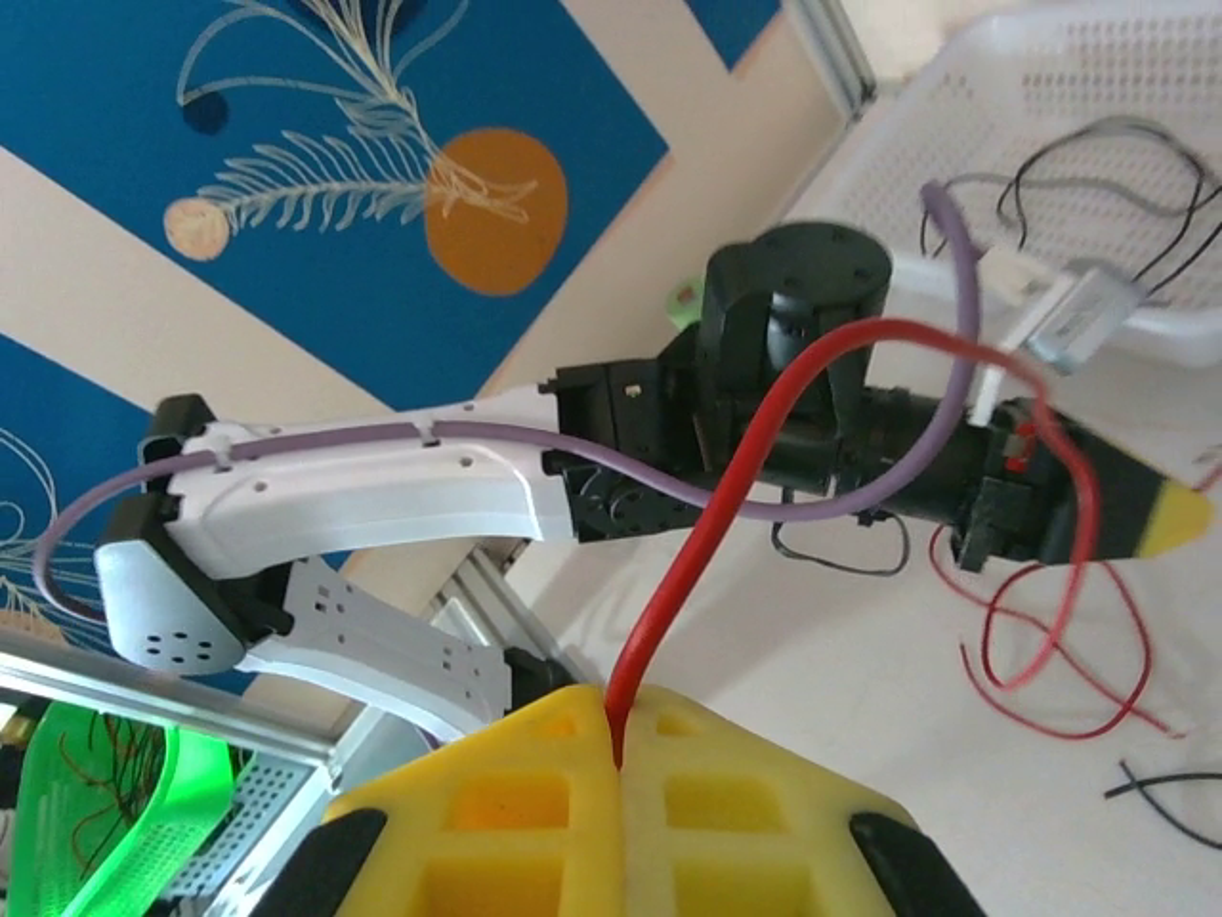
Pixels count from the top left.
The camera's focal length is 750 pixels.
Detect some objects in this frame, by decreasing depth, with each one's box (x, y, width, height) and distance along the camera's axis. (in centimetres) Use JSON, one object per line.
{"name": "green plastic basket", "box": [8, 703, 227, 214], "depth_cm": 82.1}
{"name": "white plastic basket", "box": [811, 0, 411, 367], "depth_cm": 67.5}

